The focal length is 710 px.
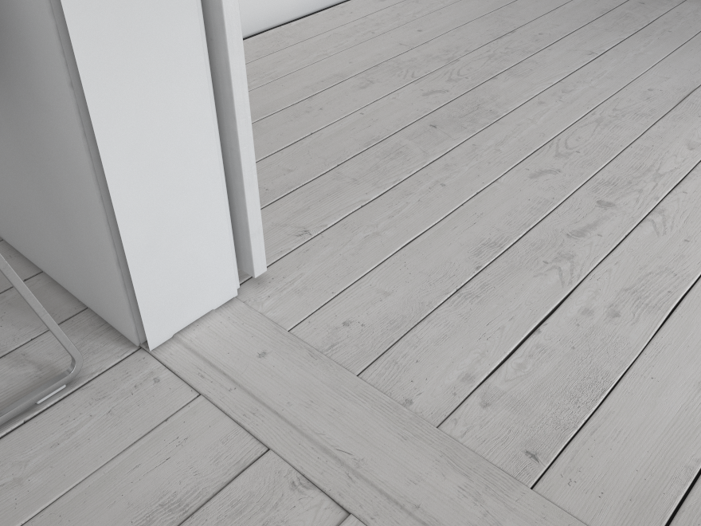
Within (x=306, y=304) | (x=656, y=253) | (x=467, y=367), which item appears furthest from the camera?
(x=656, y=253)

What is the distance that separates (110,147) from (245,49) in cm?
154

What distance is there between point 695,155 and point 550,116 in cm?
39

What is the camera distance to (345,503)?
3.40ft

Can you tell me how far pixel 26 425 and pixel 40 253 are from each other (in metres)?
0.42

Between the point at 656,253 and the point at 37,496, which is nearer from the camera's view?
the point at 37,496

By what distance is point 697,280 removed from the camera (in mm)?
1455

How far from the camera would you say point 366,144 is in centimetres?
191

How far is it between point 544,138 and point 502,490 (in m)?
1.14

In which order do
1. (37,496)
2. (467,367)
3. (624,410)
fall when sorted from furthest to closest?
(467,367) > (624,410) > (37,496)

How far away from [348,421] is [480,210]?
2.29ft

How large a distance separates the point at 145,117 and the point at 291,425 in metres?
0.54

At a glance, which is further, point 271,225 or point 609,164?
point 609,164

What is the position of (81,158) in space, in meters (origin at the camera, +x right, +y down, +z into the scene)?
(-0.41, -0.16, 1.08)

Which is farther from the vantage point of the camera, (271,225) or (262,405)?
(271,225)

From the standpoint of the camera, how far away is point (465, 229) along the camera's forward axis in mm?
1585

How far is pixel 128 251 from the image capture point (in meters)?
1.16

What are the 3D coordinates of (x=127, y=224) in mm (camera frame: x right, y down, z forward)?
(-359, -62, 1131)

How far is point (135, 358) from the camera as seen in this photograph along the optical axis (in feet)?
4.19

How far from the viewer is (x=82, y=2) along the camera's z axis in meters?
0.93

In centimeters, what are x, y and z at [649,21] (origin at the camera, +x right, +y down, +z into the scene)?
(111, -90, 263)

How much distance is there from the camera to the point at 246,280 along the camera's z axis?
1457mm

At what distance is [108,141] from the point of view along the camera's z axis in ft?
3.42
